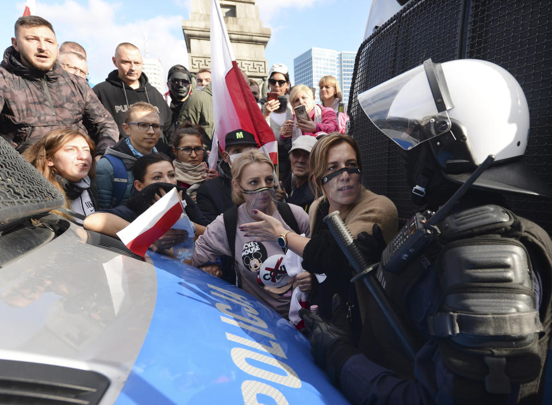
<question>Say which is nearer to the lens: the black face mask at pixel (149,195) or the police glove at pixel (329,340). Reply in plain English.</question>
<answer>The police glove is closest.</answer>
<question>Which object, the beige scarf or the face mask under chin at pixel (260,201), has more distance to the camera? Reply in plain English.</question>
<answer>Looks like the beige scarf.</answer>
<question>Let's figure out how wide the police glove at pixel (329,340) is. Roughly is fine. Reply in plain English.</question>
<answer>12 cm</answer>
<question>will need to grip the face mask under chin at pixel (260,201), how wide is it
Roughly is fine. Reply in plain English.</question>
<answer>I'd put it at 14 cm.</answer>
<question>need distance the police glove at pixel (329,340) to the black face mask at pixel (149,195)
Roughly is fine. Reply in plain English.</question>
<answer>That's roughly 100 cm.</answer>
